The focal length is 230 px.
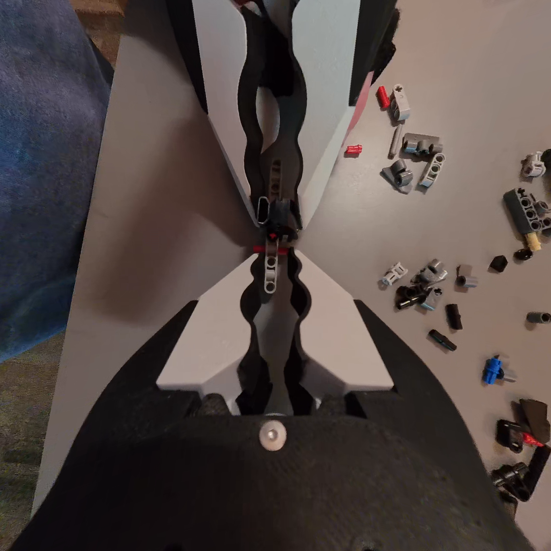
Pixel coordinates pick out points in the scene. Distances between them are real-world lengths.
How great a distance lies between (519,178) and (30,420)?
1770mm

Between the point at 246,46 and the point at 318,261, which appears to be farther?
the point at 318,261

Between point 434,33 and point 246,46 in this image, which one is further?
point 434,33

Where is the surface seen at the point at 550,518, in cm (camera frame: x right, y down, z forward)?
(16.0, 14.1, 13.4)

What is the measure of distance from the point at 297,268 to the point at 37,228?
0.152 metres

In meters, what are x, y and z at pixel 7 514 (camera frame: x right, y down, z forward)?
(-1.203, 1.072, 1.036)

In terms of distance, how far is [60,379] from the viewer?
0.485ft

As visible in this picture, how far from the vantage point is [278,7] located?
0.106 m

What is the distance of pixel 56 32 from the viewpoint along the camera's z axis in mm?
132

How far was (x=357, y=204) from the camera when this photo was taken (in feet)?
0.527

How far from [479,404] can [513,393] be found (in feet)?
0.073

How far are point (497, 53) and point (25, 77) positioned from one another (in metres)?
0.304

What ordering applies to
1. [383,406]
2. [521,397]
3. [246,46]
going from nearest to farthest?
1. [383,406]
2. [246,46]
3. [521,397]

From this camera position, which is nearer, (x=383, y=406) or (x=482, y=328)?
(x=383, y=406)

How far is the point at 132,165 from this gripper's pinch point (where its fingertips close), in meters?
0.122

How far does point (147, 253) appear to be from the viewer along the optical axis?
0.158 meters

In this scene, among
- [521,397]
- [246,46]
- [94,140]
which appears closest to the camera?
[246,46]

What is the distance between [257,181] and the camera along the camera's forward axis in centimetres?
13.3

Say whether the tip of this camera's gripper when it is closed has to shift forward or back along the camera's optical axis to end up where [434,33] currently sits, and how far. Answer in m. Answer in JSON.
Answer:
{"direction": "forward", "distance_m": 0.023}

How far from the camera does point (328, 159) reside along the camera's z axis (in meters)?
0.113

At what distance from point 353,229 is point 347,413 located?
123 millimetres

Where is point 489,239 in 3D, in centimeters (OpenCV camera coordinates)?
(14.4, -2.4, 15.6)

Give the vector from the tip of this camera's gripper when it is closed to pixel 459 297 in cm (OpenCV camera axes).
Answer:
(12.0, 2.9, -0.1)

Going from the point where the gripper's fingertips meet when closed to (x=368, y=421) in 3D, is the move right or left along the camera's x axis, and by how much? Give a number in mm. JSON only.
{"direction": "right", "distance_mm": 20}

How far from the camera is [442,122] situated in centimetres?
16.7

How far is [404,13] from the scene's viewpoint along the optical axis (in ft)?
0.583

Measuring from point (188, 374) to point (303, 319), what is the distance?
1.66 inches
